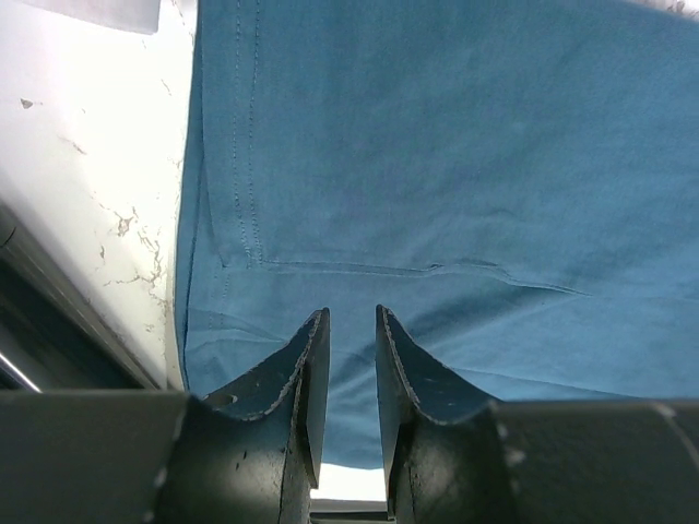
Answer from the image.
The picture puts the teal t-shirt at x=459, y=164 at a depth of 190 mm.
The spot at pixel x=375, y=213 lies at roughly 204 mm from the camera.
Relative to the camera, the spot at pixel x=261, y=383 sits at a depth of 83 mm.
